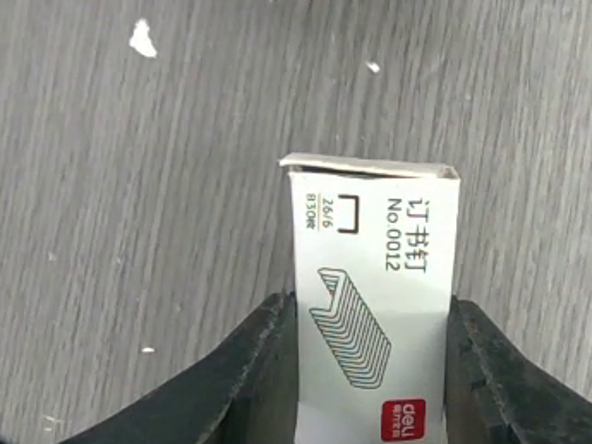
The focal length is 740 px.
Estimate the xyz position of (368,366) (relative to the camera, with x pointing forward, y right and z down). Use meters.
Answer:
(0.136, 0.014, 0.027)

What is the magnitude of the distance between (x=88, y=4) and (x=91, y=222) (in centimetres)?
5.9

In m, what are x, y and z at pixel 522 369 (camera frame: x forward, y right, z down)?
(0.101, 0.032, 0.021)

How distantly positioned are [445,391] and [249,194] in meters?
0.082

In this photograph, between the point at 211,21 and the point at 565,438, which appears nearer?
the point at 565,438

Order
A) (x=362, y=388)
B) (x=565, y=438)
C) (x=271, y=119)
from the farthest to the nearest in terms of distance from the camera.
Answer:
1. (x=271, y=119)
2. (x=362, y=388)
3. (x=565, y=438)

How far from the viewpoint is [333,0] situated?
0.640ft

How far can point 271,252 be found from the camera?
0.195 meters

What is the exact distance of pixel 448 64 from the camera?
7.40 inches

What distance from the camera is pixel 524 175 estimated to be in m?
0.183

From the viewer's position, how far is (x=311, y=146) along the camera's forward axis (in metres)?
0.194

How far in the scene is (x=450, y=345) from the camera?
12.8 cm

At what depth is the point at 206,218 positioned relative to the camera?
0.199 m

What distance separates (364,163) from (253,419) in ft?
0.196

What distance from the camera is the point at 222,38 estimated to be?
0.658 ft

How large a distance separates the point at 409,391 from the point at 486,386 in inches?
1.66

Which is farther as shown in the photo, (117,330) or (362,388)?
(117,330)

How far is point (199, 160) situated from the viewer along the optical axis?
20.0 centimetres

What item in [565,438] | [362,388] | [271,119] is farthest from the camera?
[271,119]

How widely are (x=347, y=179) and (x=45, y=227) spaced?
0.354 feet

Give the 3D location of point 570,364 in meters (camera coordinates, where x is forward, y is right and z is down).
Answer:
(0.178, 0.069, 0.036)

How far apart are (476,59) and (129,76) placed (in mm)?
92

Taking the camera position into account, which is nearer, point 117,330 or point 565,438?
point 565,438
